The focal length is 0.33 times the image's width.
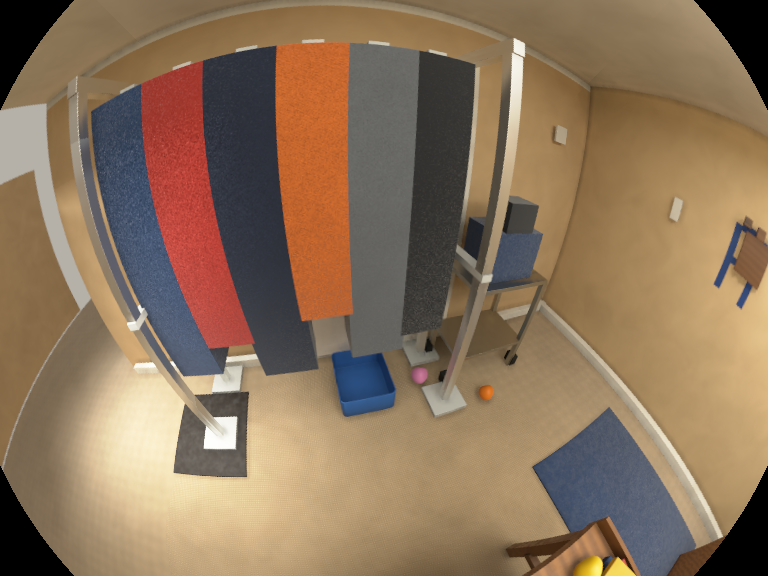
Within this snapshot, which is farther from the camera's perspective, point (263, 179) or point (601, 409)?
point (601, 409)

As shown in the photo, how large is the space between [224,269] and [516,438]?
2009 millimetres

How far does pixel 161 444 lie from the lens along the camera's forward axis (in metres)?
1.123

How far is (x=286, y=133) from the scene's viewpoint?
0.678 meters

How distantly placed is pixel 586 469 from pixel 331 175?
7.707 ft

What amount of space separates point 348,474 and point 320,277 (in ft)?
3.946

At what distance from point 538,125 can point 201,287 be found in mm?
2456

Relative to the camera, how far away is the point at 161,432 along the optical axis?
1.203m

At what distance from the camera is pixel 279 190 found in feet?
2.548

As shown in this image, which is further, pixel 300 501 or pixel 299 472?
pixel 299 472

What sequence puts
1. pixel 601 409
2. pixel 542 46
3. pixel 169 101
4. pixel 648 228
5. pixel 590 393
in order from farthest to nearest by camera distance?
pixel 590 393 > pixel 601 409 > pixel 648 228 > pixel 542 46 > pixel 169 101

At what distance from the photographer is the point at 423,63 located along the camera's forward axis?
64.1 cm

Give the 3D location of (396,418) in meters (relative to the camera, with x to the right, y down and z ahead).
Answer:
(0.087, 0.906, 1.612)

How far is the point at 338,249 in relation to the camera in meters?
0.963

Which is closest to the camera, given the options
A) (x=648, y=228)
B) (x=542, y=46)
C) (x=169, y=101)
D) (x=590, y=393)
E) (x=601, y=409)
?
(x=169, y=101)

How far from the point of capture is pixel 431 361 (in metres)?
2.053

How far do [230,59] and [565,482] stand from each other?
2.712 metres

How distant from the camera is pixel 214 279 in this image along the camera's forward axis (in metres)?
0.867

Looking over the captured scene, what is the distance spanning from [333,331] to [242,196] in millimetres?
1333

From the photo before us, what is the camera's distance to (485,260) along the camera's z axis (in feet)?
3.519

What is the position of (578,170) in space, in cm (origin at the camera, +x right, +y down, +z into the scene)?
(192.5, -116.3, 181.8)

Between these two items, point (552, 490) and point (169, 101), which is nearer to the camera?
point (169, 101)

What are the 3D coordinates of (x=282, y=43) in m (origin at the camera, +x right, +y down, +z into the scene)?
(-0.553, -1.332, 0.850)
